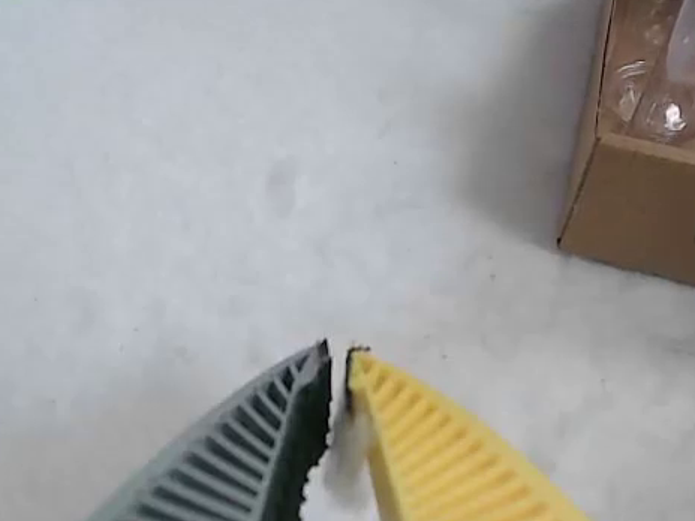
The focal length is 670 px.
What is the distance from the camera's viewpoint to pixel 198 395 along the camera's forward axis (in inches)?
7.90

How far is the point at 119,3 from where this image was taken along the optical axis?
30.3 cm

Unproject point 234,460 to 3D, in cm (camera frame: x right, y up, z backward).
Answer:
(-1.6, -2.9, -10.0)

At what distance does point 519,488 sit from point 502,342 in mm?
110

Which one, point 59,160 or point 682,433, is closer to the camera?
point 682,433

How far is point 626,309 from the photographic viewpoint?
0.203 meters

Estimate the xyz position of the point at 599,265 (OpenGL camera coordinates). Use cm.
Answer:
(8.0, -0.2, -21.2)

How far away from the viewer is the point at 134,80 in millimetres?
275

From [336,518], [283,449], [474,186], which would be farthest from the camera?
[474,186]

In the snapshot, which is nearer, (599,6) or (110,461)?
(110,461)

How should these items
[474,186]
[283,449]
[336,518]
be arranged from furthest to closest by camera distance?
[474,186] → [336,518] → [283,449]

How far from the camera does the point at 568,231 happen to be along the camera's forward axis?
211 mm

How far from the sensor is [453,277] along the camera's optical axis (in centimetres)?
21.4

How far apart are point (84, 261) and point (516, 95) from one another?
6.55 inches

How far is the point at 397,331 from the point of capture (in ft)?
0.676

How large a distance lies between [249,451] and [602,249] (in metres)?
0.148

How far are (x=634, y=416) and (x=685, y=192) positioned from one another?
63 mm

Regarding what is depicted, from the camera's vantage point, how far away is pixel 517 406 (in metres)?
0.190

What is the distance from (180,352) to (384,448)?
0.117m

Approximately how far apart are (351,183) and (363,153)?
0.014 metres

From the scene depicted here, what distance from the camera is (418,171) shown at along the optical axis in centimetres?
23.9

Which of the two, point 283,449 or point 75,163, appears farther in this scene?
point 75,163

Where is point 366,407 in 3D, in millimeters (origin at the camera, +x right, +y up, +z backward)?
(3, -26, -119)
